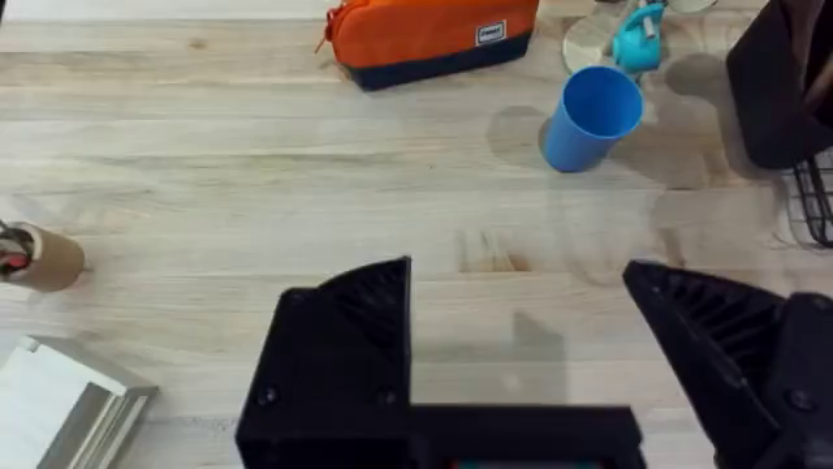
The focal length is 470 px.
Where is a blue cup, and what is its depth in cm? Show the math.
Pixel: (592, 117)
Endpoints: (544, 158), (629, 76)
Apparent size = sqrt((629 - 544)^2 + (158 - 76)^2) = 118 px
Physical size: about 11.6 cm
Distance from the camera = focal length * physical size / apparent size = 470 * 11.6 / 118 = 46.2 cm
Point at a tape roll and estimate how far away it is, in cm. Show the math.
Pixel: (38, 258)
Endpoints: (35, 289), (50, 232)
Apparent size = sqrt((50 - 35)^2 + (289 - 232)^2) = 59 px
Physical size: about 5.8 cm
Distance from the camera = focal length * physical size / apparent size = 470 * 5.8 / 59 = 46.2 cm
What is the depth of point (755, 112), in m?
0.482
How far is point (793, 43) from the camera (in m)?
0.423
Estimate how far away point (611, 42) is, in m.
0.540
